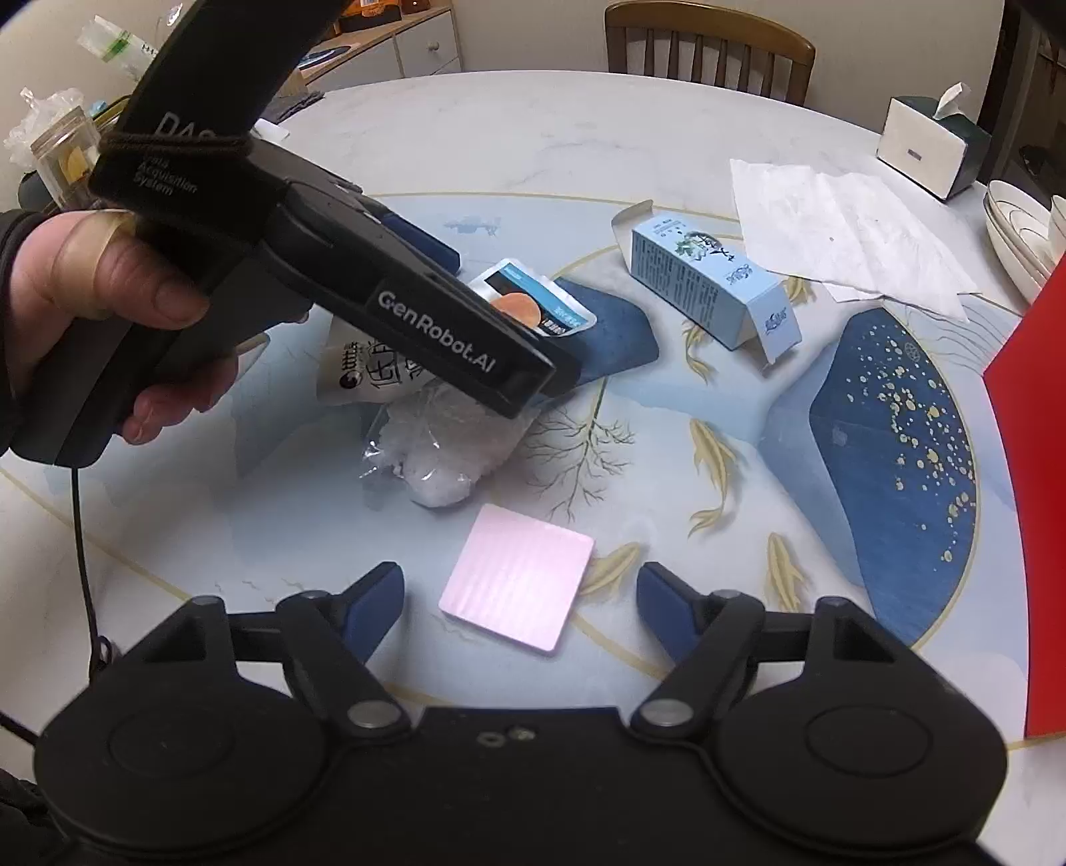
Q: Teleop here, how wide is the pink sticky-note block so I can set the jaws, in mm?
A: 43 millimeters
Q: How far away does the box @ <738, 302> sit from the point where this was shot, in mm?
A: 190 millimeters
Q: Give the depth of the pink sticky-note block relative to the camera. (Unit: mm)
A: 166 millimeters
